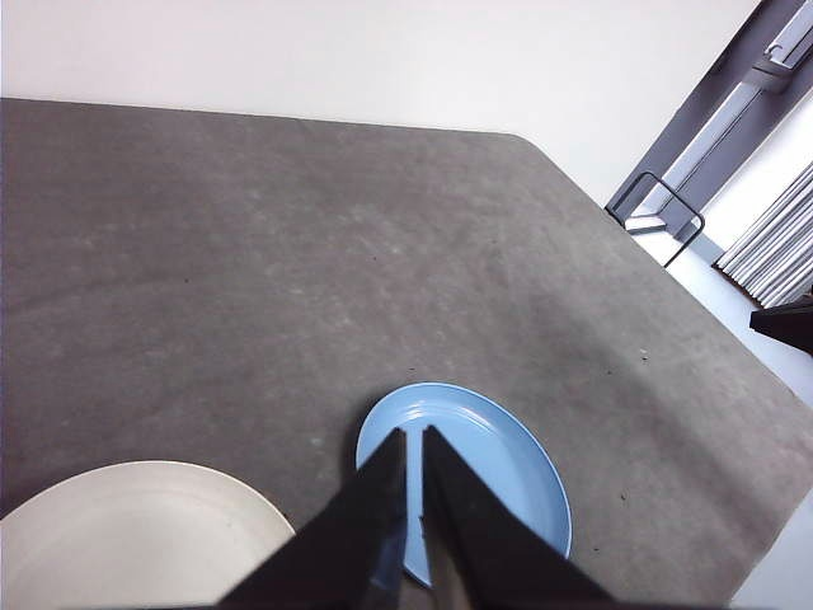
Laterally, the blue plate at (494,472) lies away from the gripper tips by 7.2 centimetres right.
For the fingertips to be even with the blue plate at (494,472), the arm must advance 34.1 centimetres.
